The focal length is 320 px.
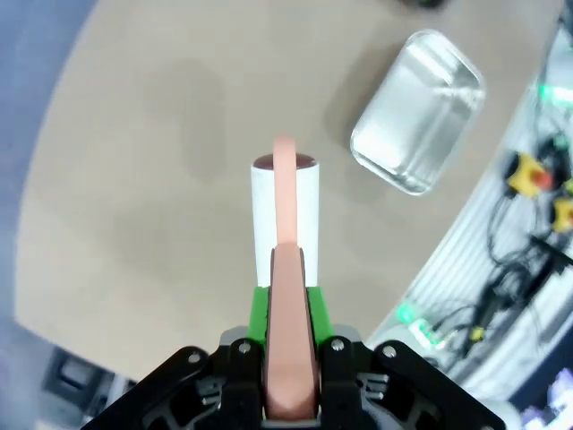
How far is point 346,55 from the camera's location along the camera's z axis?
0.356 metres

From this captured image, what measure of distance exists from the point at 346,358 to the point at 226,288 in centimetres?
37.3

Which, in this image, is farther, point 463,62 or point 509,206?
point 509,206

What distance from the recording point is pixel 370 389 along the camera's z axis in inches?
3.95

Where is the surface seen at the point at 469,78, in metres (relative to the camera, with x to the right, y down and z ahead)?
(0.236, -0.182, 0.343)

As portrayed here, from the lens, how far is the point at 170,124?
0.358 m

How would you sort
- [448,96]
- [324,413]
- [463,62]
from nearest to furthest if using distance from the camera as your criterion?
1. [324,413]
2. [463,62]
3. [448,96]

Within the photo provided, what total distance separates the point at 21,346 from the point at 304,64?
1.734 m

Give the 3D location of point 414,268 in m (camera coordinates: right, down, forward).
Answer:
(0.203, 0.076, 0.483)

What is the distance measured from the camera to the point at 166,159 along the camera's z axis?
37.3 centimetres

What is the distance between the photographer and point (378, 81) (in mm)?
372

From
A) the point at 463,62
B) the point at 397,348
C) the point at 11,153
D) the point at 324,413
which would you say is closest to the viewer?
the point at 324,413

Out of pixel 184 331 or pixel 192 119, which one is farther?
pixel 184 331

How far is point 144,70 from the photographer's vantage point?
12.96 inches

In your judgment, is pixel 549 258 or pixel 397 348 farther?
pixel 549 258

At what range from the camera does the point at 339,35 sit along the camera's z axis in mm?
346

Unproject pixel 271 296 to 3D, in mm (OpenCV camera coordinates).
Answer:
(-6, 31, 127)

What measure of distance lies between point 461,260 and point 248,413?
731mm

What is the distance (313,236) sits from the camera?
7.77 inches

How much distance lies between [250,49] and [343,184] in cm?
20.6

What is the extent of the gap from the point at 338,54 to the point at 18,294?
24.25 inches

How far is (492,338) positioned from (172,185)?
3.061 feet

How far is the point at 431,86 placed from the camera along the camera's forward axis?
1.252 feet
